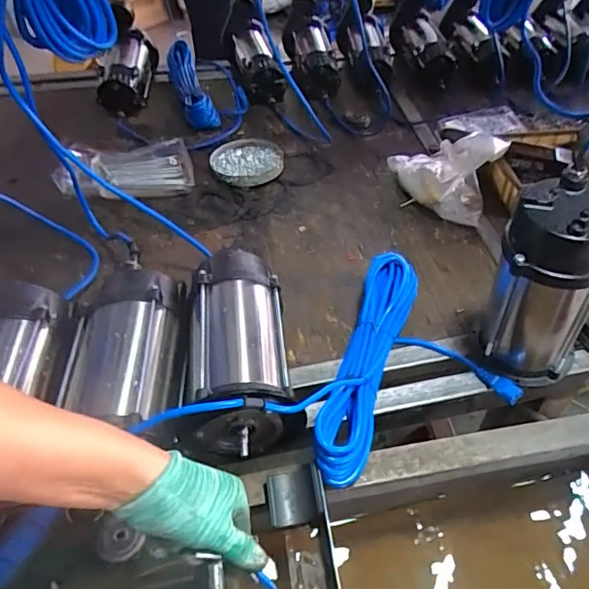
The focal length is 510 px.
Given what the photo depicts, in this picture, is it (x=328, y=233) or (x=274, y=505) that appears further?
(x=328, y=233)

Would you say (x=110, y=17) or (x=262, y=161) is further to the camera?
(x=262, y=161)

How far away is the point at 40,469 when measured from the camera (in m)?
0.397

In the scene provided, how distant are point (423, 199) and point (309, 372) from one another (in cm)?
40.3

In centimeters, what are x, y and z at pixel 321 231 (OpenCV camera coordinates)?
(5.2, -11.1, 90.9)

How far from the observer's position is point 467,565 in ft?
2.310

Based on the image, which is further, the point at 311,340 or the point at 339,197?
the point at 339,197

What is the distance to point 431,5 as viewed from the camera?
1704mm

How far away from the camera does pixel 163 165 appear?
103.7cm

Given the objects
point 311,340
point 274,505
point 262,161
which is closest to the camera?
point 274,505

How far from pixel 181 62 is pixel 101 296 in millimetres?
808

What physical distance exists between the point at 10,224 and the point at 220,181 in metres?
0.357

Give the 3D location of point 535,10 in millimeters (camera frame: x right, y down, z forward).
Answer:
(605, -711, 1252)

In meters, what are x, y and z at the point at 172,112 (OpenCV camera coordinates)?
(-0.264, -0.400, 1.187)

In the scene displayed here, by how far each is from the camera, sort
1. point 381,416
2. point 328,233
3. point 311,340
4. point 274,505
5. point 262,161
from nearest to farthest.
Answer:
point 274,505 → point 381,416 → point 311,340 → point 328,233 → point 262,161

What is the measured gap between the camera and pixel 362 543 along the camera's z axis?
0.697 metres

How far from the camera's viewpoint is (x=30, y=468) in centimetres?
39.4

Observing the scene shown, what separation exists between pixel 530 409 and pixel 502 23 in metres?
0.550

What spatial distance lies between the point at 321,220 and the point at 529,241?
17.38 inches

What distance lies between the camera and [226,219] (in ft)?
3.108

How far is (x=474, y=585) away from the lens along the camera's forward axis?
0.695 meters

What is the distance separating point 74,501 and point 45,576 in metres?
1.040

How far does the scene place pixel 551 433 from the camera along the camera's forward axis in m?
0.616
